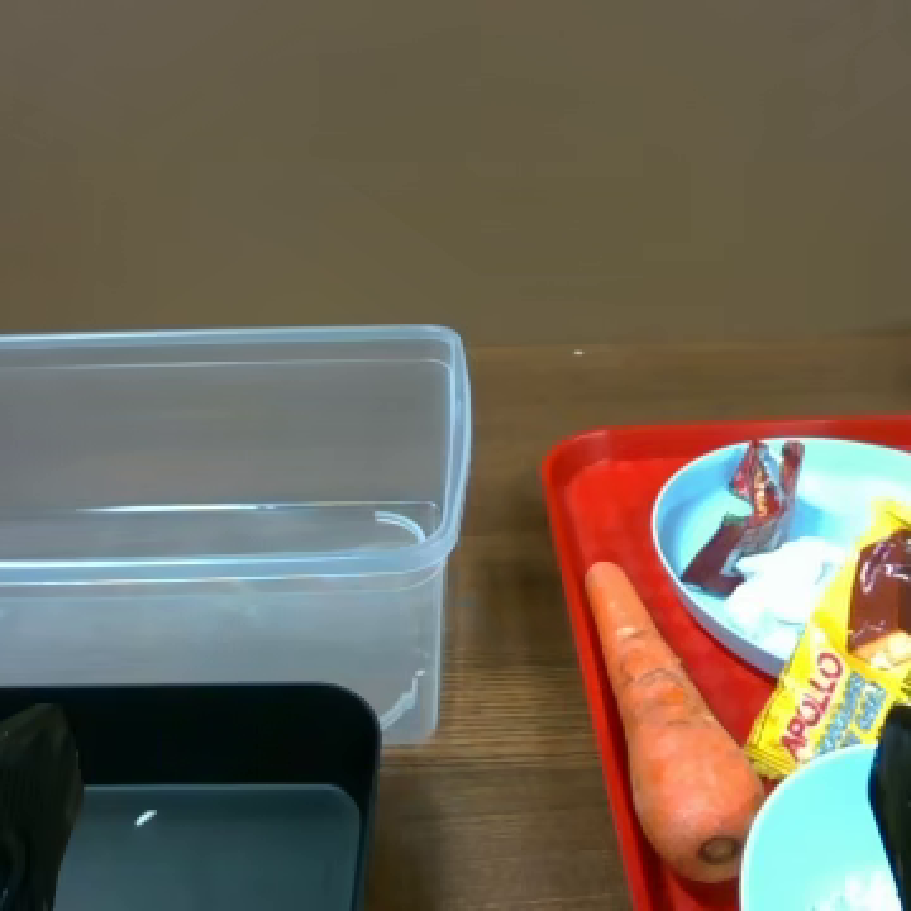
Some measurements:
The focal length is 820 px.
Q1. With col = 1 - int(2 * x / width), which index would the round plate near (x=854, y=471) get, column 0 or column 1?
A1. column 0

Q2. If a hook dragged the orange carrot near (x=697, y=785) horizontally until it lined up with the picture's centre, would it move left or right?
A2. left

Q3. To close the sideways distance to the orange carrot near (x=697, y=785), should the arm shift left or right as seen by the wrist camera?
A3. right

